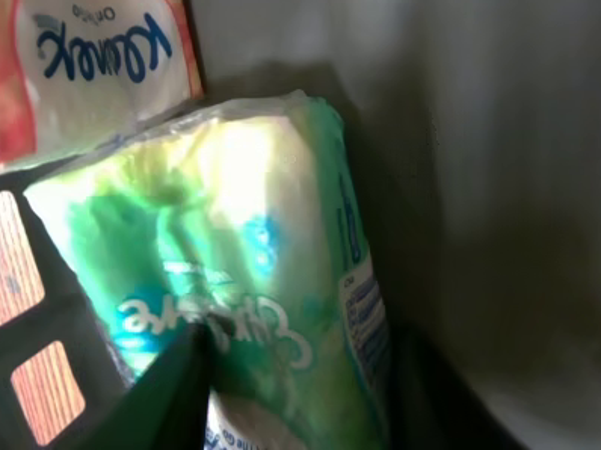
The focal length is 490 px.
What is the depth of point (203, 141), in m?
0.07
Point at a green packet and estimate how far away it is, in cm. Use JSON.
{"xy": [204, 218], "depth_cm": 7.4}
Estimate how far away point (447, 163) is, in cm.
8.2
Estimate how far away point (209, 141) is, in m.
0.07
